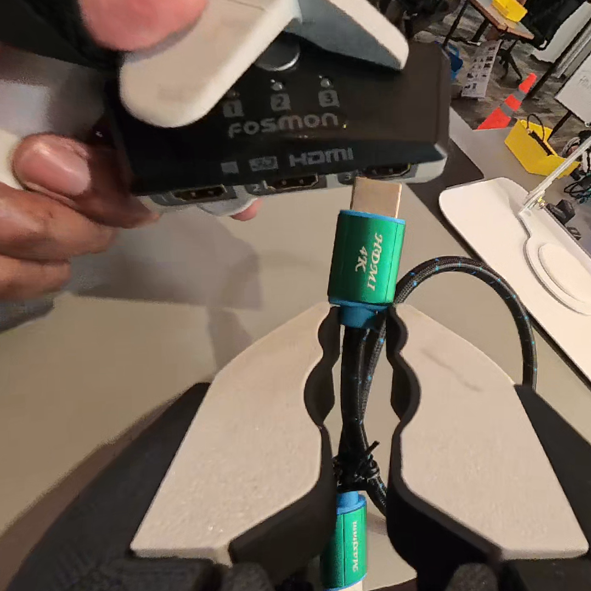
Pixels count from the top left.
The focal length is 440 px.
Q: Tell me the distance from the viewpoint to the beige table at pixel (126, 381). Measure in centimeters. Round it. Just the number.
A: 17
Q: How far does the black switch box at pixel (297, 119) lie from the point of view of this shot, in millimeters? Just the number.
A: 126
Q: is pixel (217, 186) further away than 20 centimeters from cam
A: no
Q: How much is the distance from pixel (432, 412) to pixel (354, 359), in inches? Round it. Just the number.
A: 2
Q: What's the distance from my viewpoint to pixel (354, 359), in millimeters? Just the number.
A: 130
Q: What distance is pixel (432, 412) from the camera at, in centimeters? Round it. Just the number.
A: 8
